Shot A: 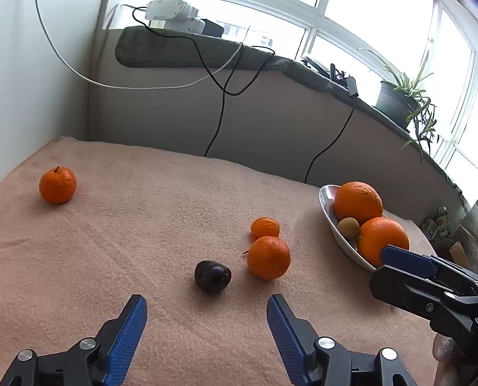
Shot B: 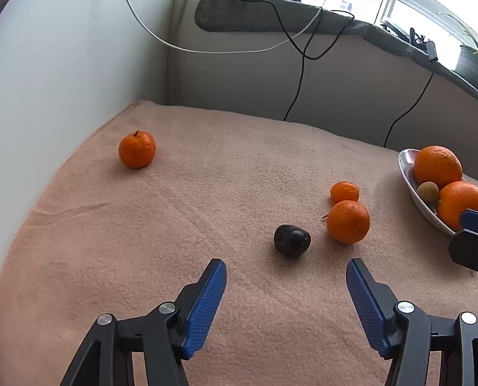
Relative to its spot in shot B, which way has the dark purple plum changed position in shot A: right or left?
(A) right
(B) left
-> B
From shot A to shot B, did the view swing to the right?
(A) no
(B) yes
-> A
